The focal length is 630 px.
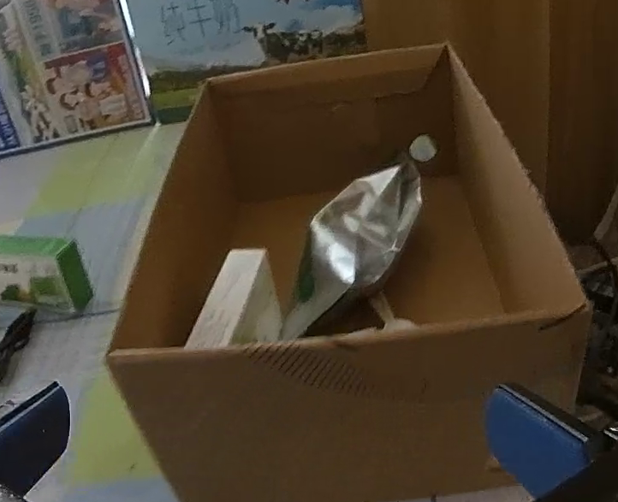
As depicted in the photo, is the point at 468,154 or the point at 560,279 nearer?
the point at 560,279

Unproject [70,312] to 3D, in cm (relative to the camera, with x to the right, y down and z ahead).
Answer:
(-19.5, 5.2, 50.1)

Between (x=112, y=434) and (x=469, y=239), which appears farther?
(x=469, y=239)

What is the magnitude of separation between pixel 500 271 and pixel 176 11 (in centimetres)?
47.2

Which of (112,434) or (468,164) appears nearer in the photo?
(112,434)

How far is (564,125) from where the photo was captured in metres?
0.953

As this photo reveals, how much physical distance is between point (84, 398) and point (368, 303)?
0.210m

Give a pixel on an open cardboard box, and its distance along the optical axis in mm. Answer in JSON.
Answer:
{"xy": [332, 404], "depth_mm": 276}

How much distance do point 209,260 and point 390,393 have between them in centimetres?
22.3

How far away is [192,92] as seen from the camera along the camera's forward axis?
74.3 centimetres

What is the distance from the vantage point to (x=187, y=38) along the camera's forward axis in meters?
0.700

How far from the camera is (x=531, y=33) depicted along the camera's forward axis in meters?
0.858

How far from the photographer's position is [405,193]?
49.0 centimetres

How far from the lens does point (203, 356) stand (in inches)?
10.29

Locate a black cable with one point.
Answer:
(11, 349)

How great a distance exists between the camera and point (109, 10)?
2.223 feet

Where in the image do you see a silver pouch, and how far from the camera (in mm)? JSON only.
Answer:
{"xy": [362, 242], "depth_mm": 450}

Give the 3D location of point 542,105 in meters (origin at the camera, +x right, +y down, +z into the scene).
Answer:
(0.362, -0.222, 0.928)

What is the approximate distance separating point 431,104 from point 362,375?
0.329 m

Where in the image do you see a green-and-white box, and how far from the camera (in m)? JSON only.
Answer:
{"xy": [32, 272], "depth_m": 0.486}

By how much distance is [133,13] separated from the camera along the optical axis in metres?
0.682

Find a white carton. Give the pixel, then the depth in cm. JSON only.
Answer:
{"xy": [234, 298], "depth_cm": 37.7}
